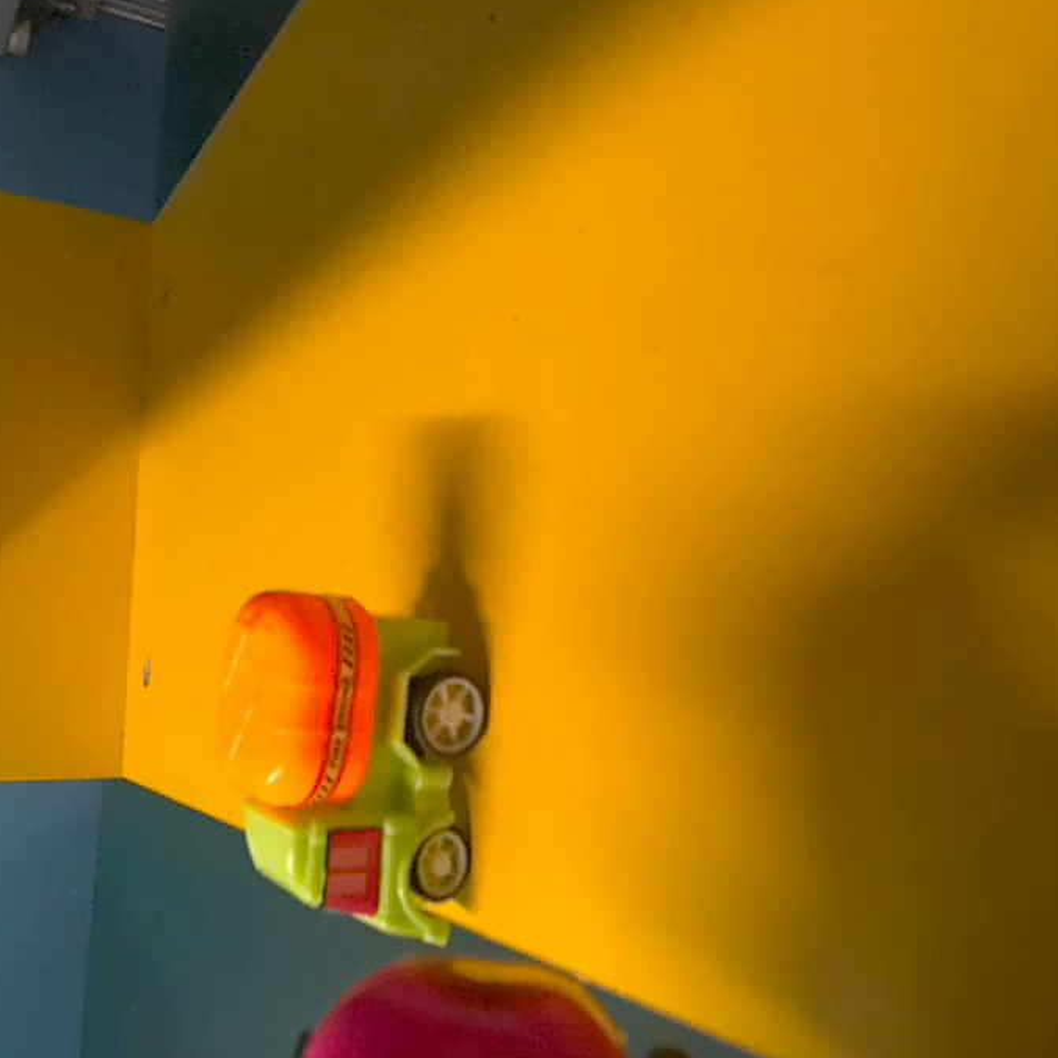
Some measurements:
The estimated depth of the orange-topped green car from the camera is 6.1 inches.
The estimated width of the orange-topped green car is 1.4 inches.
